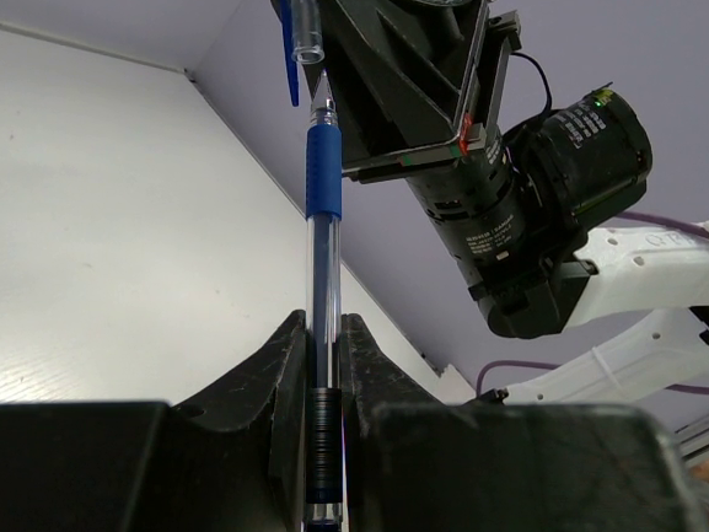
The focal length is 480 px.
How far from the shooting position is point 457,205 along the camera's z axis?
26.0 cm

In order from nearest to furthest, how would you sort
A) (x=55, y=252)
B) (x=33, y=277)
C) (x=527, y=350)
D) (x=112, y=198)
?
1. (x=33, y=277)
2. (x=55, y=252)
3. (x=112, y=198)
4. (x=527, y=350)

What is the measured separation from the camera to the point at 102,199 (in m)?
0.495

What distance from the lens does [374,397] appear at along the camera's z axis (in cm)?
8.1

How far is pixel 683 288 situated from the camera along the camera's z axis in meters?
0.356

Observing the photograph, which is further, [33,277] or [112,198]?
[112,198]

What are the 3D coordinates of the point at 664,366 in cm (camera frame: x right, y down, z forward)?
(27.5, 9.0, 42.8)

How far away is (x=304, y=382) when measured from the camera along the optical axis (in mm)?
113

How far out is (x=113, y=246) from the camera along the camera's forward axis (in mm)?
463

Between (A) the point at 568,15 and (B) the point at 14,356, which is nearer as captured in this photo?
(B) the point at 14,356

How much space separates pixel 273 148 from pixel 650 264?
0.691 m

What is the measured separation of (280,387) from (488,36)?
0.706 ft

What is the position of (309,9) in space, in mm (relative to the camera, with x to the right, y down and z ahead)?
(-15, -82, 153)

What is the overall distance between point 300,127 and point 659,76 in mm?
547

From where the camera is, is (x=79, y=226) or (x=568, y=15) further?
(x=568, y=15)

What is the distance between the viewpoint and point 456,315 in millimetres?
822

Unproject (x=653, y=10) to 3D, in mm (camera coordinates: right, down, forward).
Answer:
(391, -335, 633)

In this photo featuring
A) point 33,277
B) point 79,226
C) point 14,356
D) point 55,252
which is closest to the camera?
point 14,356

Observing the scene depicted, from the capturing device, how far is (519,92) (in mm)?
704

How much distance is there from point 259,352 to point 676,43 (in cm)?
75.2

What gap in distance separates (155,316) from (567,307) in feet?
1.149

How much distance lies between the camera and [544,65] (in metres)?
0.693

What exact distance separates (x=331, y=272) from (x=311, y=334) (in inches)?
0.68
